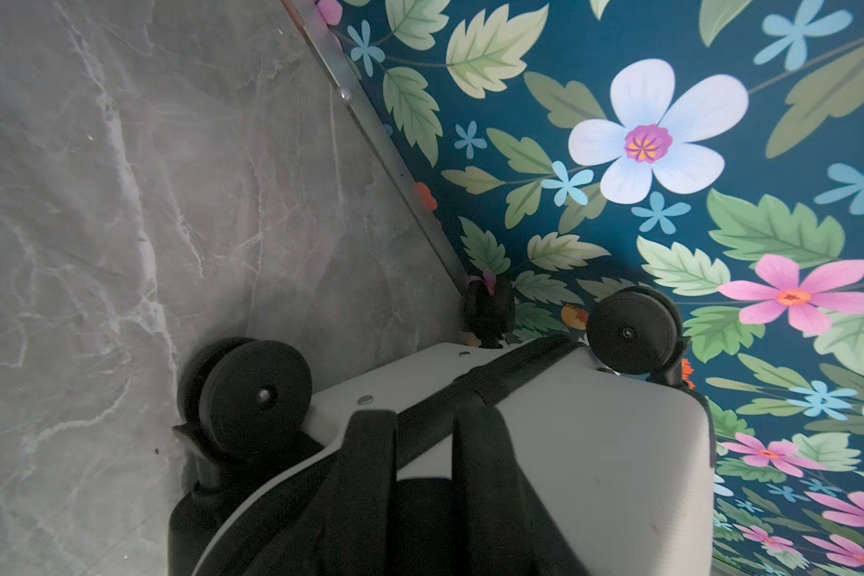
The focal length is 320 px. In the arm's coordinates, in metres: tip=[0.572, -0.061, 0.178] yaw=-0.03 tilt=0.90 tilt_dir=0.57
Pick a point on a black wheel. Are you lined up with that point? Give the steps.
Black wheel: at (202, 363)
Where the gripper would land if lowered straight down: (263, 387)
Gap right in the image ≈ -0.022 m
Gap up in the image ≈ 0.012 m
Image right, in the arm's axes = (cos(yaw), sin(yaw)) = (cos(-0.03), sin(-0.03)) = (1.000, -0.030)
Image up, in the arm's axes = (-sin(yaw), cos(yaw)) = (0.030, 1.000)
Move = gap right · image right + gap up · image up = -0.022 · (1.000, -0.030) + 0.012 · (0.030, 1.000) = (-0.022, 0.013) m
Target = tip + move = (0.572, -0.061) + (-0.022, 0.013) = (0.550, -0.048) m
Length of the move = √((-0.022)² + 0.013²) = 0.026 m
Lined up (within 0.02 m)? 0.026 ≥ 0.02, so no
